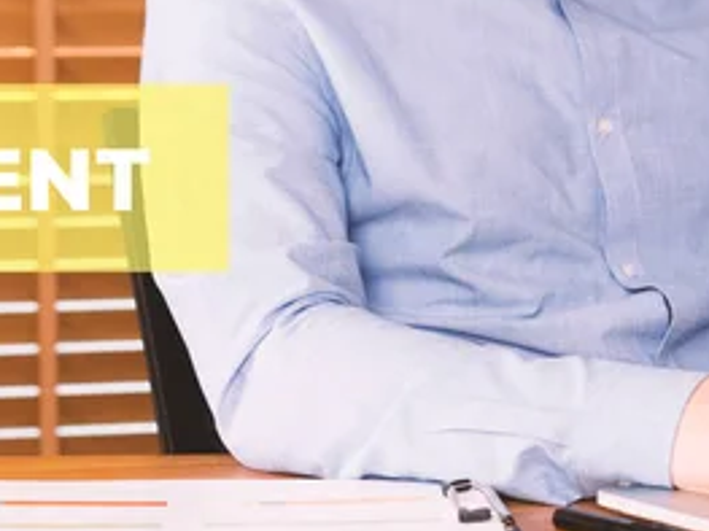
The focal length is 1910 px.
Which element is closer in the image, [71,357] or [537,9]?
[537,9]

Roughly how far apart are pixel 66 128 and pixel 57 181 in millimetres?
76

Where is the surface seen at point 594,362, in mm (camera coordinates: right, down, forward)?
(155, 63, 1254)

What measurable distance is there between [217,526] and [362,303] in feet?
1.38

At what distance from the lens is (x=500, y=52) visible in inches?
62.4

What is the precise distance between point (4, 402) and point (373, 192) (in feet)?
3.94

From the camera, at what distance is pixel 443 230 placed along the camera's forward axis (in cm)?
154

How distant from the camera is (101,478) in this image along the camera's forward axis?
1.21m

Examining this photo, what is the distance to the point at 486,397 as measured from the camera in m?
1.24

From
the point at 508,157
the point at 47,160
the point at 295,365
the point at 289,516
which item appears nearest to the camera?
the point at 289,516

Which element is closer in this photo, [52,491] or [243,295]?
[52,491]

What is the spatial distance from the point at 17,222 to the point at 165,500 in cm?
151

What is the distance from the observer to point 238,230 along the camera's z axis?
4.62ft

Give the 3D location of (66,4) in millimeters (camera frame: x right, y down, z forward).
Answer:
(-391, -355, 2569)

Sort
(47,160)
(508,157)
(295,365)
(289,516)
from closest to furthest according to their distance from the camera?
(289,516), (295,365), (508,157), (47,160)

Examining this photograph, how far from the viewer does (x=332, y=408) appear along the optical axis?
1252mm

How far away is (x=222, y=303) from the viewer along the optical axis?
54.1 inches

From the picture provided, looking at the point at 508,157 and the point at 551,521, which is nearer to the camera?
the point at 551,521

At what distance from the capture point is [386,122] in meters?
1.52

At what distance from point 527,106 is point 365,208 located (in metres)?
0.16

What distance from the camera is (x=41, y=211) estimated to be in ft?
8.43

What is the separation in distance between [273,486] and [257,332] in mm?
199

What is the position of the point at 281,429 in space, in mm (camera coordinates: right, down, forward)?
(-48, 109, 1263)
